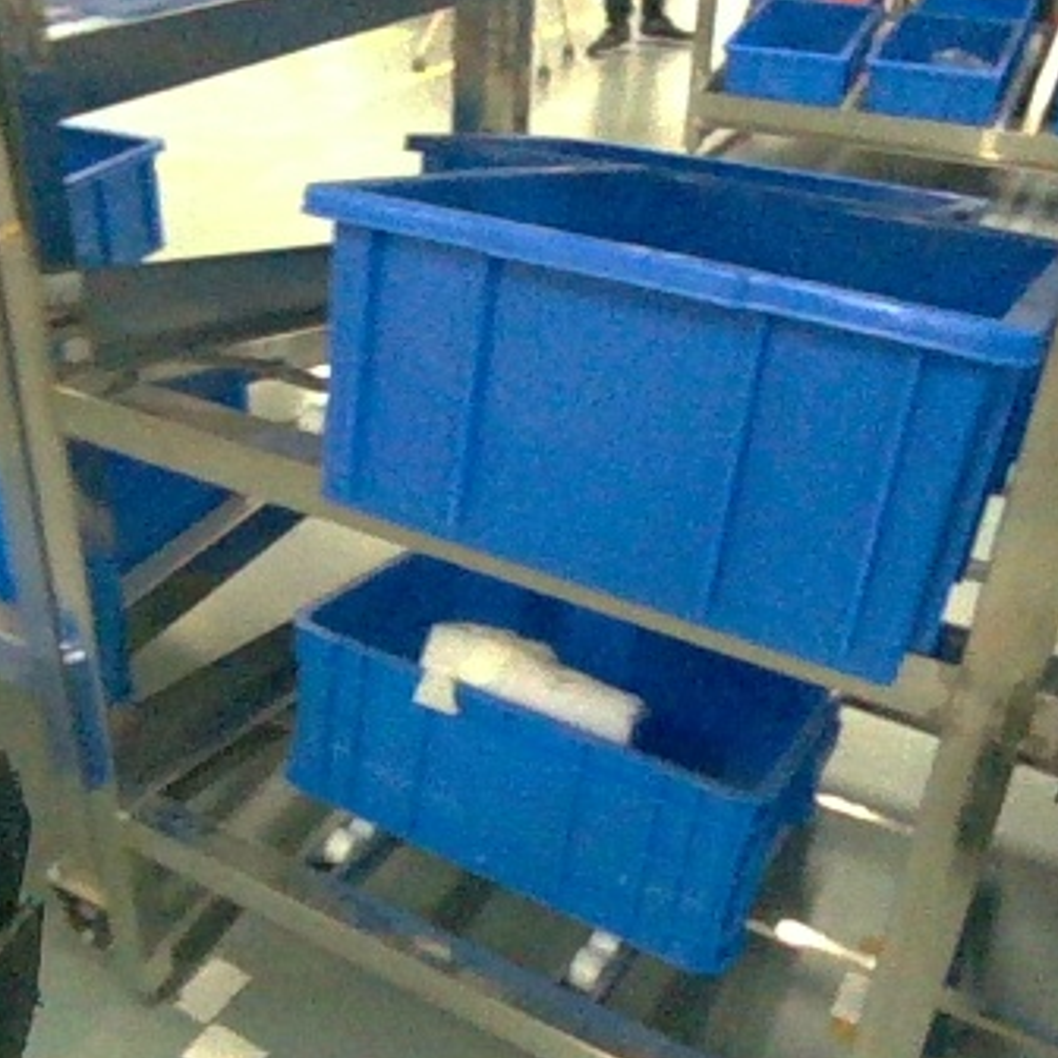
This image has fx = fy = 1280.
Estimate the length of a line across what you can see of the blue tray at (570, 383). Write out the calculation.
Physical size ≈ 33.0 cm
Edges: (333, 337), (997, 467)
Apparent size = √((997 - 333)² + (467 - 337)²) = 677 px
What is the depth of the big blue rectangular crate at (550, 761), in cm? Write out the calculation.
Physical size ≈ 41.4 cm
Edges: (299, 678), (780, 838)
Apparent size = √((780 - 299)² + (838 - 678)²) = 507 px
Depth = focal length × physical size / apparent size = 1280 × 41.4 / 507 = 104.5 cm
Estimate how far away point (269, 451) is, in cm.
81.3
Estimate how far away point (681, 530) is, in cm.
60.8
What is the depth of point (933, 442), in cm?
54.1
